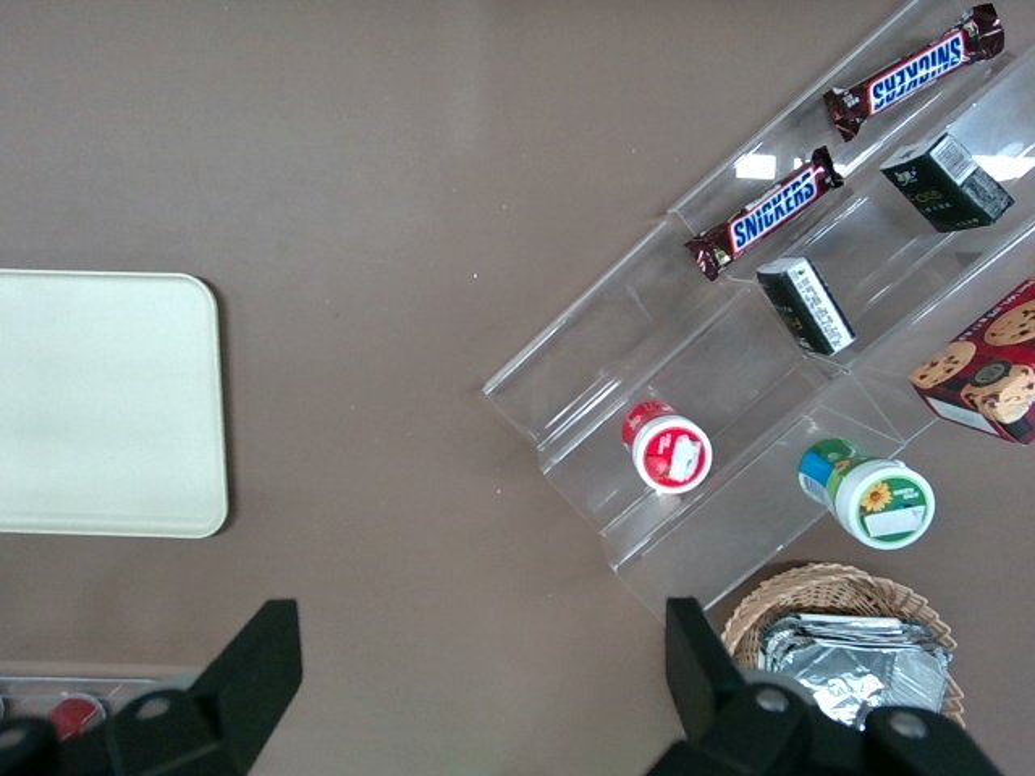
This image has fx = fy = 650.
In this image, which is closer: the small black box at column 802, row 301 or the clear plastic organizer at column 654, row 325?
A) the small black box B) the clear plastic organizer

A

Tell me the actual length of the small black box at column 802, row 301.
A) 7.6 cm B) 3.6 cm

A

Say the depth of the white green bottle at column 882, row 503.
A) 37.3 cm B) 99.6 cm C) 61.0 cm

A

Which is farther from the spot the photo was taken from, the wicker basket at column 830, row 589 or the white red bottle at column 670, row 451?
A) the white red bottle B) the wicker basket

B

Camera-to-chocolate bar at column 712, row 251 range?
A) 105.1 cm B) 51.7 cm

B

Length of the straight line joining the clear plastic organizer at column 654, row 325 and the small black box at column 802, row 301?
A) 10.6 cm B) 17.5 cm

B

